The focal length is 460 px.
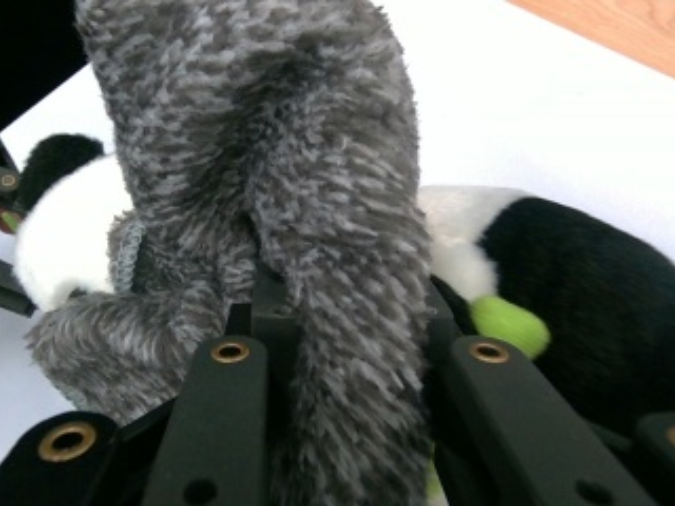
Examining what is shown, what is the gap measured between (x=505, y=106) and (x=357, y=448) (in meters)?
0.269

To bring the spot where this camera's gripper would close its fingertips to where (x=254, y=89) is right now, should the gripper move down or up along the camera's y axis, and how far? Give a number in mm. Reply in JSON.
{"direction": "up", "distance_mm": 35}

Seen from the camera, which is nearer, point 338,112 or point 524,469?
point 524,469

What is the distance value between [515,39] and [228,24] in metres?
0.296

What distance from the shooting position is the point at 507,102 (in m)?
0.293

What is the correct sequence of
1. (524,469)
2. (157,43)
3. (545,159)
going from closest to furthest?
(524,469), (157,43), (545,159)

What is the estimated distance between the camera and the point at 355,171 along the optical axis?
0.079 meters

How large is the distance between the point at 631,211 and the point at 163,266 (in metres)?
0.239

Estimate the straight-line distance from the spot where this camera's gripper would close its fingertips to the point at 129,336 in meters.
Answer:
0.054

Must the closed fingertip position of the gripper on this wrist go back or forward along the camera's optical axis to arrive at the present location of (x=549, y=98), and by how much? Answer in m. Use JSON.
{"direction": "forward", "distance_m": 0.176}

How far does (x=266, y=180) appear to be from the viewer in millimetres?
87

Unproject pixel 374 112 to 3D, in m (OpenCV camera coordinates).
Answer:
(0.006, -0.024, 0.080)

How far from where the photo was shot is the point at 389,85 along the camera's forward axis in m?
0.080

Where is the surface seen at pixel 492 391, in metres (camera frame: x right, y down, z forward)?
(0.021, 0.019, 0.066)

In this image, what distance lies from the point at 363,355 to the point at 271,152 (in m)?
0.040

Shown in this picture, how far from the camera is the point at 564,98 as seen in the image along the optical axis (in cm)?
28.7

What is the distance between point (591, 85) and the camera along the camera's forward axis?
0.287 m

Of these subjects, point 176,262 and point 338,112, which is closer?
point 338,112

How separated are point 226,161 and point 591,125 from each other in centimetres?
25.6

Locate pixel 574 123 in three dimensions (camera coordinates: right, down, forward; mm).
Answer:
(137, -75, 279)

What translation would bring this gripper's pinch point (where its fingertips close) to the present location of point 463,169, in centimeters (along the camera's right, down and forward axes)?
(7.5, -5.6, 16.7)

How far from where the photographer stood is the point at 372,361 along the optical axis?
0.075 meters

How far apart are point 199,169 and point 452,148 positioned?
8.94 inches

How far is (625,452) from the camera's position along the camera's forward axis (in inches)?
2.49

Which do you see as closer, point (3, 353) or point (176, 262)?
point (176, 262)

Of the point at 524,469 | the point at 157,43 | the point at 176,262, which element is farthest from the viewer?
the point at 176,262

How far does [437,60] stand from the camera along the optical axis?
319 mm
